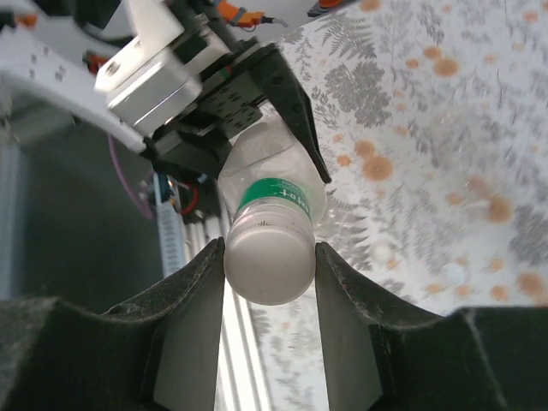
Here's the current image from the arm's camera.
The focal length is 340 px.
Q: camera to point x=70, y=89 longer than camera to point x=316, y=35? Answer in JSON.
A: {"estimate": false}
Q: Does the white cap at x=268, y=265 sit beyond the 10 cm mark from the camera? Answer in JSON.
A: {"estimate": true}
Q: What's the depth of point x=435, y=187 in this frame, in centimeters? Answer in JSON.
A: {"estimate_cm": 50.5}
Q: Distance from point x=70, y=89 to the white cap at x=268, y=265, in centimeters? Answer in JSON.
A: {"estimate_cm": 41.7}
Q: is point x=347, y=327 nearer to camera compared to point x=317, y=14
Answer in JSON.
A: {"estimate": true}
